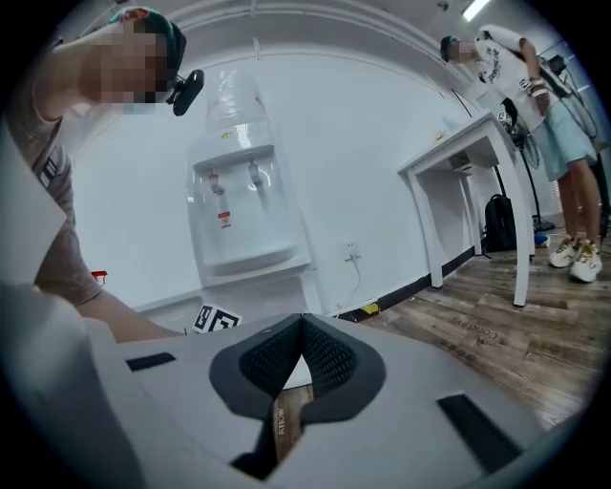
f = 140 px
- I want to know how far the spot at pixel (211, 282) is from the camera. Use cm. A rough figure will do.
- About 32 centimeters.
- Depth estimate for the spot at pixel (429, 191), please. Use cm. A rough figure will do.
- About 78 centimeters.
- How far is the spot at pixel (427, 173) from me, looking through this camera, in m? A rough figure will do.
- About 0.72 meters.
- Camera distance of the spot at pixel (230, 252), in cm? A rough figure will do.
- About 36 centimeters.
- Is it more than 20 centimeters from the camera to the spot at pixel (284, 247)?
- Yes.
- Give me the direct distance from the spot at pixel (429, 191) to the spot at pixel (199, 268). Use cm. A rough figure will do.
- About 127 centimeters.
